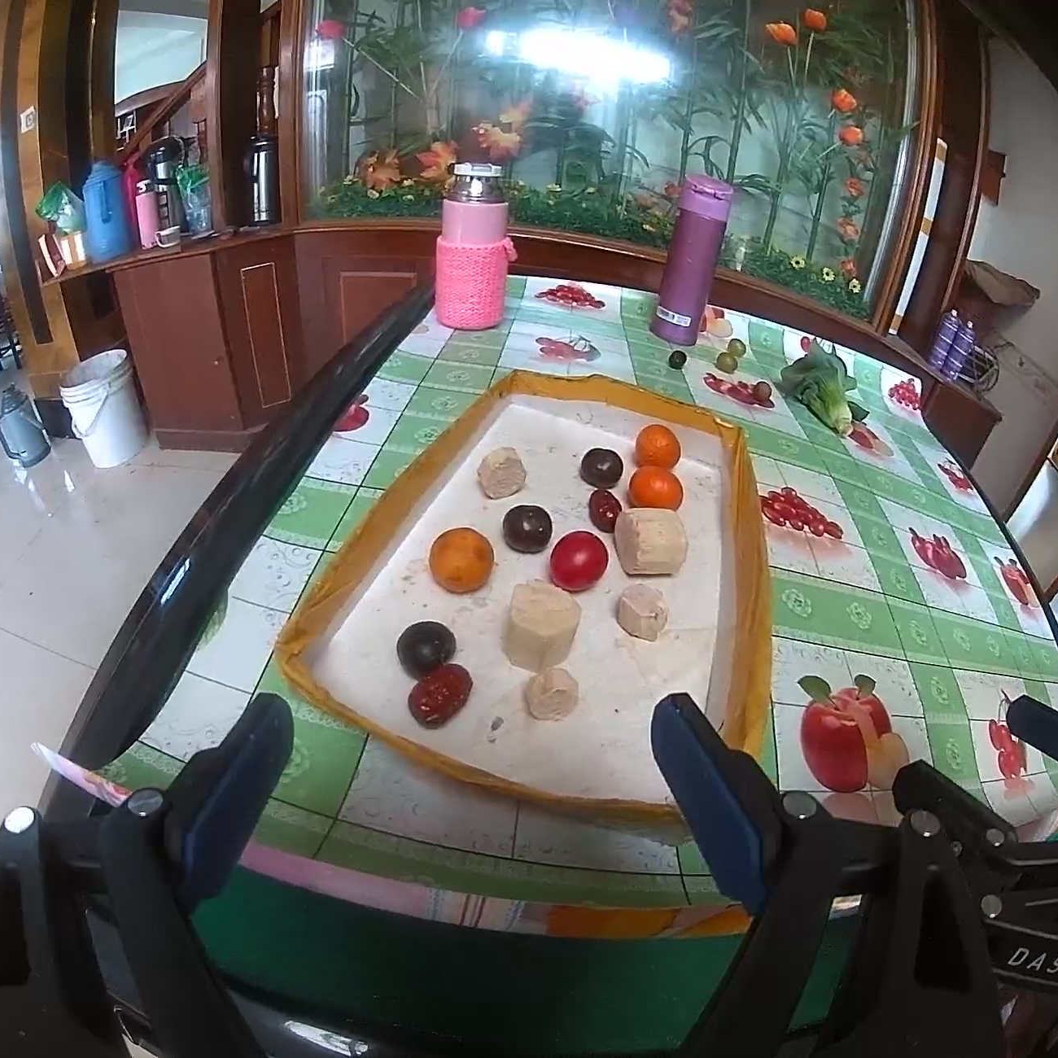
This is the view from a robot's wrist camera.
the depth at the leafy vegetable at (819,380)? 442 mm
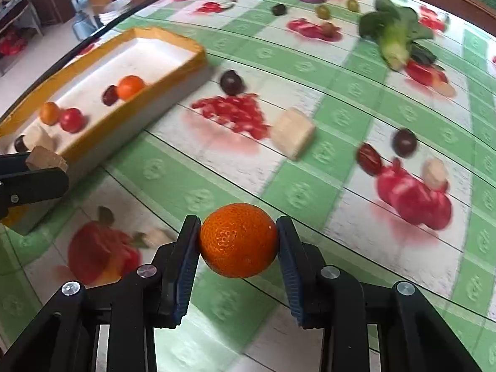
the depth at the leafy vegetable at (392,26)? 270 mm
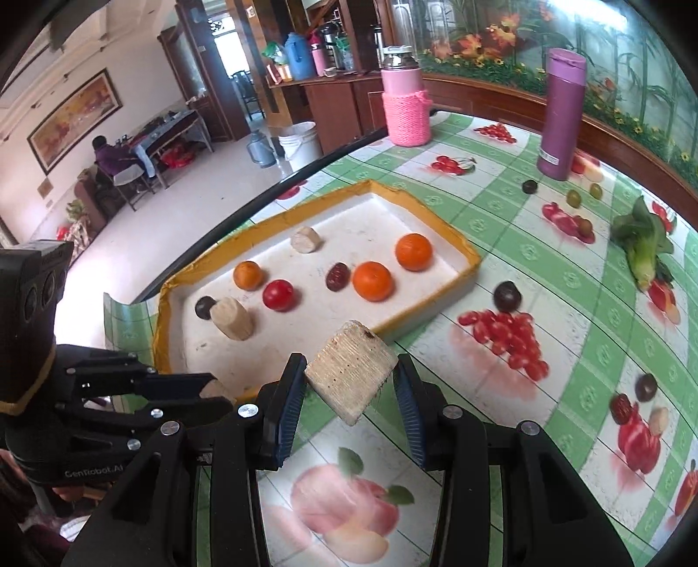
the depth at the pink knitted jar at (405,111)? 358 mm
